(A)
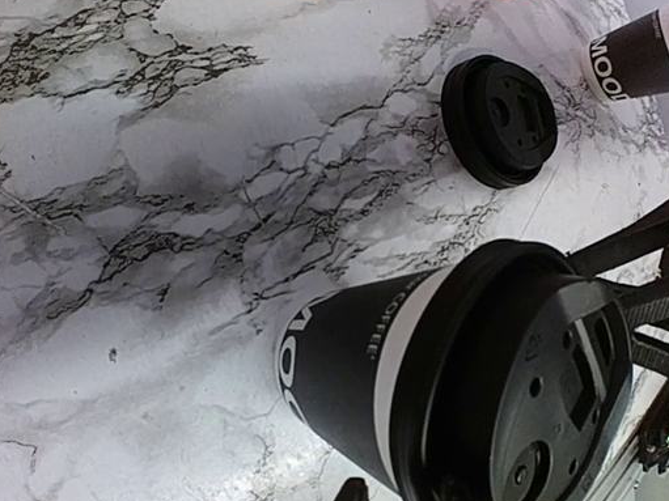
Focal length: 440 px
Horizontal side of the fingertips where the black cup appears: right
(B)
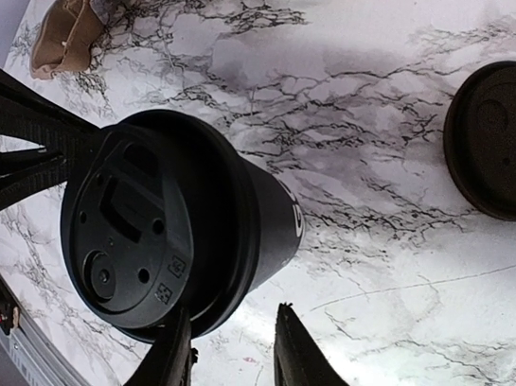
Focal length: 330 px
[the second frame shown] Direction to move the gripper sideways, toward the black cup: left.
